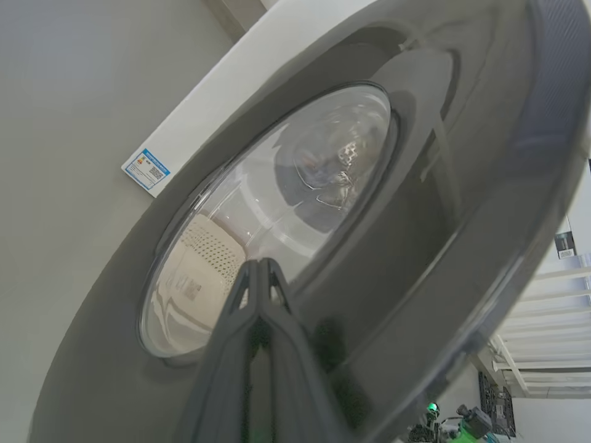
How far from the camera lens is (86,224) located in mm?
576

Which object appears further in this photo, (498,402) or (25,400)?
(498,402)

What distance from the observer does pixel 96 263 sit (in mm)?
572

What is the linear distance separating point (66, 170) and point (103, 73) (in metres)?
0.276

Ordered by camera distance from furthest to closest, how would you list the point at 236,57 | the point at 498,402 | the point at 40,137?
the point at 498,402, the point at 40,137, the point at 236,57

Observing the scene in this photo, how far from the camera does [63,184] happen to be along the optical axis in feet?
1.840

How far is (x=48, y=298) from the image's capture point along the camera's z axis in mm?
497

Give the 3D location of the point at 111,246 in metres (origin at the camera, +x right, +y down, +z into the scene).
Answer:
(-0.387, 0.053, 0.604)

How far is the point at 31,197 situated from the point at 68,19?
45.3cm

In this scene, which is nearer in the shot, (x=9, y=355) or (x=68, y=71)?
(x=9, y=355)

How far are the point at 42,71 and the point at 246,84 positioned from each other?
0.508m

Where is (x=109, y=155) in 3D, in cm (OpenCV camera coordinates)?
(-42.4, -15.0, 64.9)

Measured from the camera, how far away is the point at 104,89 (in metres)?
0.667

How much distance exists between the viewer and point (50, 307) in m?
0.496

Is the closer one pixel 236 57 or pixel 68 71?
pixel 236 57

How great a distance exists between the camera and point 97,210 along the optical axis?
600 millimetres

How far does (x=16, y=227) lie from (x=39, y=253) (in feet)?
0.193

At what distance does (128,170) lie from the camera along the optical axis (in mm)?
634

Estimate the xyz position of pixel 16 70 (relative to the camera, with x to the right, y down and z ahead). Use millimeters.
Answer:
(-566, -309, 537)

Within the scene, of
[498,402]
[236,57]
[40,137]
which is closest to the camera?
[236,57]

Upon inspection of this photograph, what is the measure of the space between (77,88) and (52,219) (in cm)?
31.9

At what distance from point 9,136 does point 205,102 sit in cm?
40.2

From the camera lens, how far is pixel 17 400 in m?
0.426
